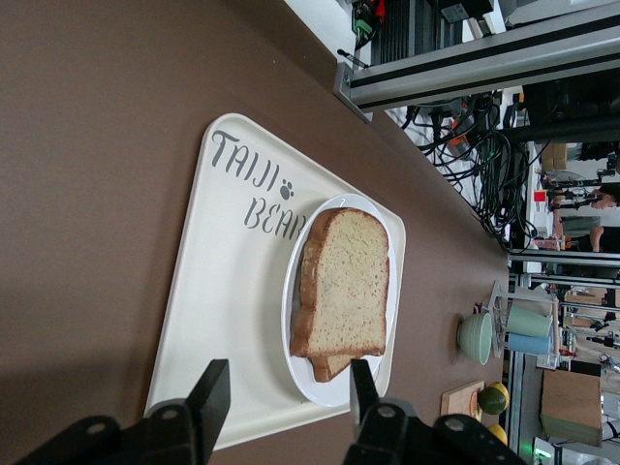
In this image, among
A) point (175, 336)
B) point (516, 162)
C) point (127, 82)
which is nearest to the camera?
point (127, 82)

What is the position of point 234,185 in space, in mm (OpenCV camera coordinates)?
(-65, -43, 311)

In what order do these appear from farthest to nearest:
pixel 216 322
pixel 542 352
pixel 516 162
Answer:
pixel 516 162
pixel 542 352
pixel 216 322

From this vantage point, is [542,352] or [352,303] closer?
[352,303]

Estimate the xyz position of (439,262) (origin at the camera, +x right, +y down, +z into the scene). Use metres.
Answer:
(0.250, 0.050, 0.743)

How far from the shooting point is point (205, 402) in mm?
123

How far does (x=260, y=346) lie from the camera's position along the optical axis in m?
0.340

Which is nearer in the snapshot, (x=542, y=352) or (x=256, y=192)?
(x=256, y=192)

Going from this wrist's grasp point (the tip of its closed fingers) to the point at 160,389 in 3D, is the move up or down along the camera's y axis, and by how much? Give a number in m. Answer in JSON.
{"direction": "down", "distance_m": 0.044}

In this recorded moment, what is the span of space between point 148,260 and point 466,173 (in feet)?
2.364

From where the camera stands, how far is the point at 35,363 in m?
0.202

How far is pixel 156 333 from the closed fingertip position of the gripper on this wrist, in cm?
13.7

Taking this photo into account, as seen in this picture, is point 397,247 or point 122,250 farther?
point 397,247

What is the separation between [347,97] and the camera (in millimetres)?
436

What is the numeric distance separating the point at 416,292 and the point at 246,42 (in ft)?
1.577

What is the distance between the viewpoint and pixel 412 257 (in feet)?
2.055

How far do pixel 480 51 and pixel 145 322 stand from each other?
365 mm

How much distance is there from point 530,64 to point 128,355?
0.388 meters

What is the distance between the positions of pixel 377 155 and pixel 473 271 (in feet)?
1.913

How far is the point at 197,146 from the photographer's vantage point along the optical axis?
0.927 ft

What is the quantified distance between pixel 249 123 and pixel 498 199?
0.976 meters

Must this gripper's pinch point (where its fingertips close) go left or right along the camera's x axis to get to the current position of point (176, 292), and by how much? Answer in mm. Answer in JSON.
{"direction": "left", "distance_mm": 86}

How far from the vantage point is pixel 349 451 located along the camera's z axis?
9.0 centimetres

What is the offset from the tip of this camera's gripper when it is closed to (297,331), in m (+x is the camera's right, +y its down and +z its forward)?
(-0.003, 0.019, 0.158)

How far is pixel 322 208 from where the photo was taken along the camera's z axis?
13.83 inches

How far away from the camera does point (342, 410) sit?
457 mm

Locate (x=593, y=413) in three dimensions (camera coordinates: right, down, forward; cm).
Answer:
(180.5, 113.6, 240.0)
